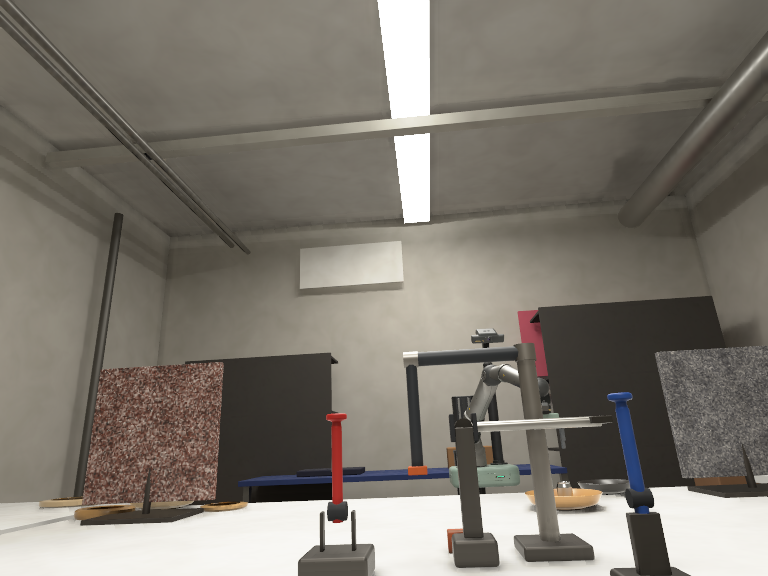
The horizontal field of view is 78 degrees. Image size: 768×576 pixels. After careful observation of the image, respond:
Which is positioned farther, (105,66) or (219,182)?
(219,182)

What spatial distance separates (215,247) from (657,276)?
16.902ft

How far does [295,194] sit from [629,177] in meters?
3.578

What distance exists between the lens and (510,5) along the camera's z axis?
9.779ft

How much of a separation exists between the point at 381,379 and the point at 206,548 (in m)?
3.951

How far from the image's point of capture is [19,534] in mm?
1644

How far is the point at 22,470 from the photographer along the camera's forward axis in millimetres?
3573

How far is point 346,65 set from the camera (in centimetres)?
339.2

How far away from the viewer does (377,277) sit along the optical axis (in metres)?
5.411

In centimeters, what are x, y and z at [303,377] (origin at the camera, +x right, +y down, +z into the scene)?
(-79.0, 87.8, 465.4)

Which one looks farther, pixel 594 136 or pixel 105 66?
pixel 594 136

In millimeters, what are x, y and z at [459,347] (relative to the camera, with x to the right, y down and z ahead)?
(828, 652, 5201)

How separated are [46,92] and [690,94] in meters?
4.807

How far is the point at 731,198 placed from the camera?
184.42 inches

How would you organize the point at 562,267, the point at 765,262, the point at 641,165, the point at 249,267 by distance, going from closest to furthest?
the point at 765,262 → the point at 641,165 → the point at 562,267 → the point at 249,267

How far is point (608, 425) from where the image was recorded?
4.193 m

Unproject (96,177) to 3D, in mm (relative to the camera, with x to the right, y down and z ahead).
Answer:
(-2796, -1075, 4612)

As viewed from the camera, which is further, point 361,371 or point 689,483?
point 361,371

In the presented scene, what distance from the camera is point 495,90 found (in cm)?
370.5

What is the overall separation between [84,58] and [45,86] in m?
0.493

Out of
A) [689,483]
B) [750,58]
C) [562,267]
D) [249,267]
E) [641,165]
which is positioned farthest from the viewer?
[249,267]

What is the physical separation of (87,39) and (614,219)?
17.215 ft

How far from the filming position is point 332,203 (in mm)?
5321
